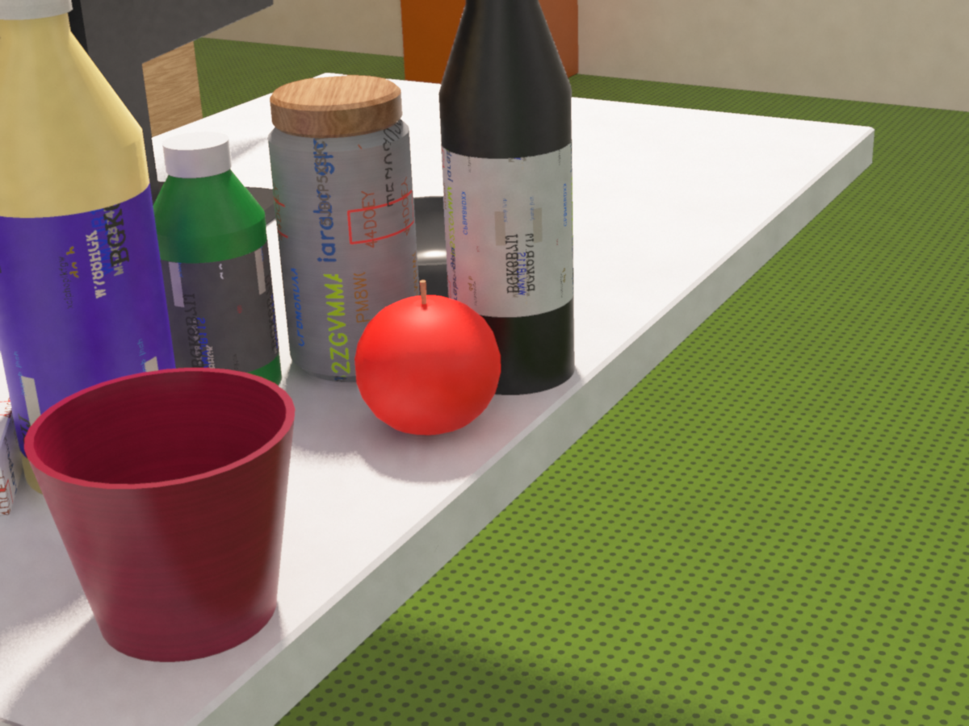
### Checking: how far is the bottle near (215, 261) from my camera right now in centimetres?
Its depth is about 64.2 cm.

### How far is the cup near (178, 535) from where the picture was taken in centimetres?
45.8 cm or so.

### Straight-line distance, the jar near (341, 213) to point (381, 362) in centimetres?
Just about 8.3 cm.

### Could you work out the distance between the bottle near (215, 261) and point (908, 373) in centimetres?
Best guess: 166.7 cm.

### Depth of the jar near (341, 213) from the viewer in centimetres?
Depth: 64.8 cm.

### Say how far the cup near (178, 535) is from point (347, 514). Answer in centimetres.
Straight line: 12.5 cm.

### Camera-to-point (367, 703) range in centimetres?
146.2 cm or so.

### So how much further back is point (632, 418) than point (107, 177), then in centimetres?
Approximately 148.0 cm.

